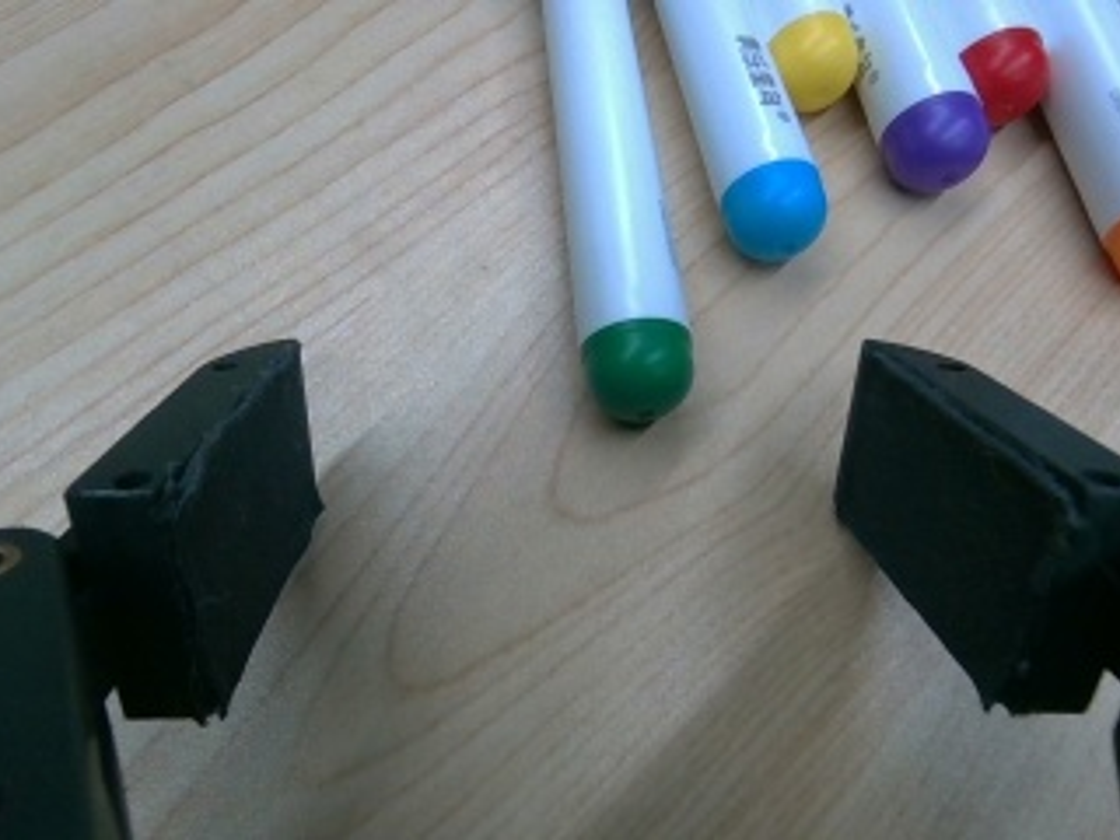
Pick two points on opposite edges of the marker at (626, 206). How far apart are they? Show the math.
Real size ≈ 1.4 cm
Edge pixels: (564, 217), (661, 200)
Size in the image = √((661 − 564)² + (217 − 200)²) = 98 px
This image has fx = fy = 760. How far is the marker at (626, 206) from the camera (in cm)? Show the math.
Distance = focal length × real size ÷ size in the image = 760 × 1.4 ÷ 98 = 10.9 cm
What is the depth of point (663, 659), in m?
0.10
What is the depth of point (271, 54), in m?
0.14
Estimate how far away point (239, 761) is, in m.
0.09
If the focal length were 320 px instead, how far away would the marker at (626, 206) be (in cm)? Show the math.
Distance = focal length × real size ÷ size in the image = 320 × 1.4 ÷ 98 = 4.6 cm
